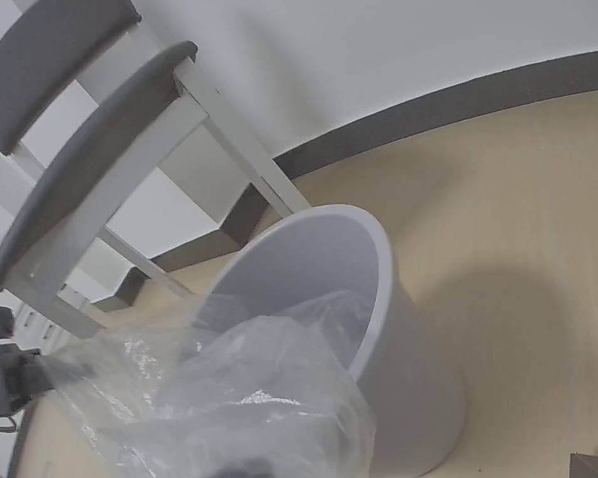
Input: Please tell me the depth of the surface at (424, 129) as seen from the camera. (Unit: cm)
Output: 79.2 cm
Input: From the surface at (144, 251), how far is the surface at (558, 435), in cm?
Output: 136.3 cm
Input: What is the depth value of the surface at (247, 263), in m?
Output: 0.338 m
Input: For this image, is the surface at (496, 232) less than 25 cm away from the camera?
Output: no
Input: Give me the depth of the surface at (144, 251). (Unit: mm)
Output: 1270 mm
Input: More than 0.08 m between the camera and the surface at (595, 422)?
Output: yes
